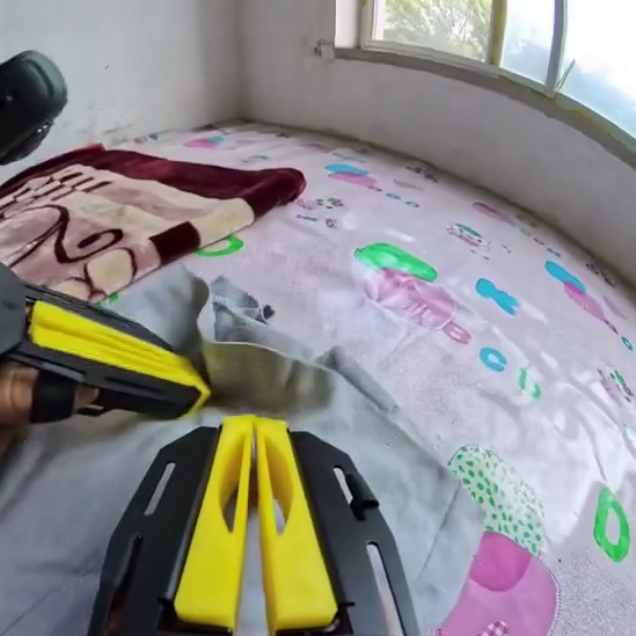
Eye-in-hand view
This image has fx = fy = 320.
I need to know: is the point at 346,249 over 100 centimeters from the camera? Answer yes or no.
no
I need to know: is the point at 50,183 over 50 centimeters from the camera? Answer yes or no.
yes
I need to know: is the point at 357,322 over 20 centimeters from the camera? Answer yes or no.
yes
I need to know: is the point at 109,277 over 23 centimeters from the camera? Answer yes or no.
yes
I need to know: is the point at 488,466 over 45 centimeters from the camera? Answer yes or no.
no
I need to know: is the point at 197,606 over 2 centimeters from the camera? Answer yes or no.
yes
